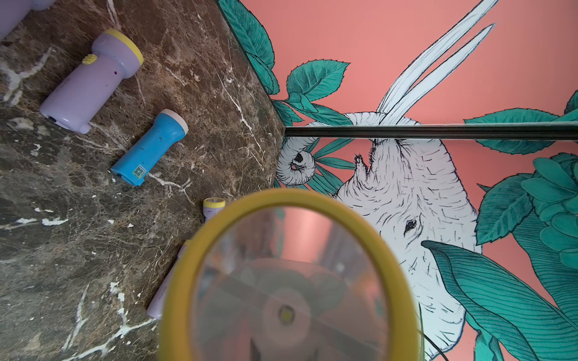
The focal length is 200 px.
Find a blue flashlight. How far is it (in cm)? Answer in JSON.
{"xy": [169, 129], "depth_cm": 31.4}
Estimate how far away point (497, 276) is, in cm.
54.8
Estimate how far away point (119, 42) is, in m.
0.241
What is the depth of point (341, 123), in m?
0.819
